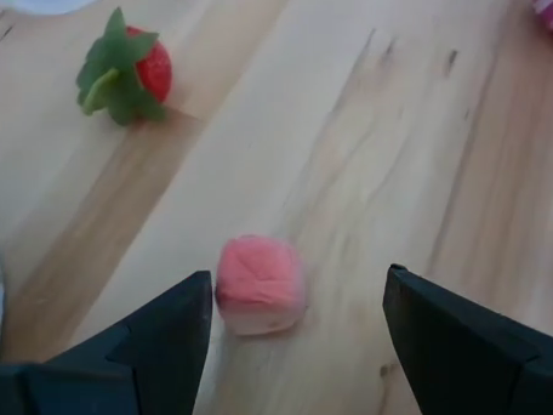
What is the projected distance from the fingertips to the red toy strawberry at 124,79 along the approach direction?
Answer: 57 millimetres.
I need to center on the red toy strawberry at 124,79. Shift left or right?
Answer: Left.
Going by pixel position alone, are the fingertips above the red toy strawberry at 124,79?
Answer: No.
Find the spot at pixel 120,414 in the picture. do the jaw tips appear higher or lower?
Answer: Higher.
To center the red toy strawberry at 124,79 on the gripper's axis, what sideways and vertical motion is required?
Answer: Left by 60 millimetres; up by 54 millimetres.
